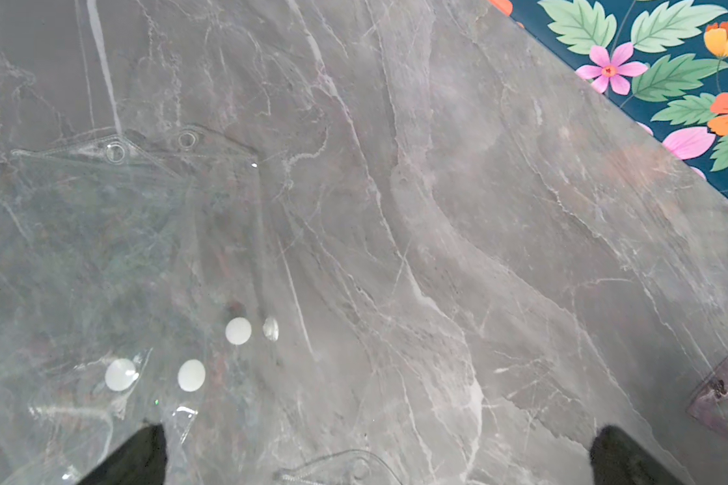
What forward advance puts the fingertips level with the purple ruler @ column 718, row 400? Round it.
19 cm
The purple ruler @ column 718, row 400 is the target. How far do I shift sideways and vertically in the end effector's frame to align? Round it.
28 cm right, 22 cm down
